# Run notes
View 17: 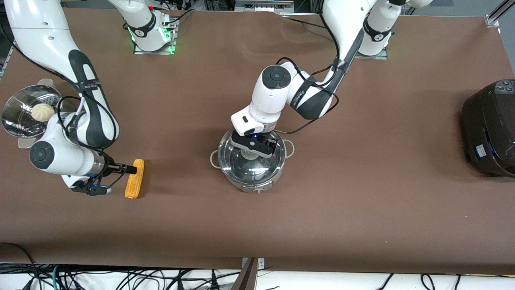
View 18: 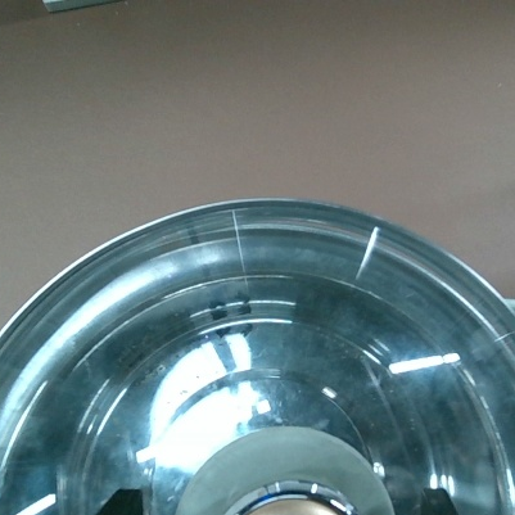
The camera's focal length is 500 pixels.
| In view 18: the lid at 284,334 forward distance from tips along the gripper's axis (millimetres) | 43 |
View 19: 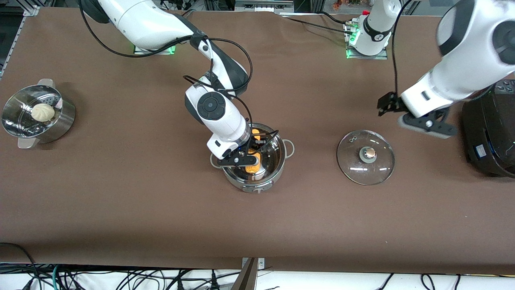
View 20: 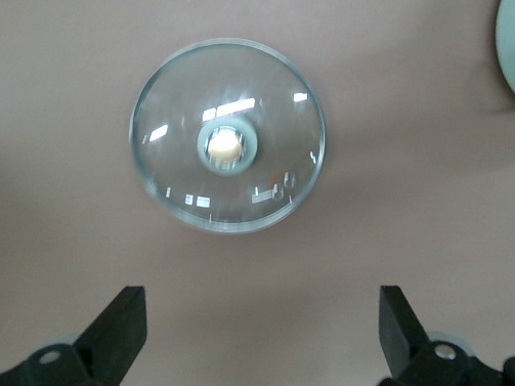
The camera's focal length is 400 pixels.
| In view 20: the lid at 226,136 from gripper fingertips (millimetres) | 314 |
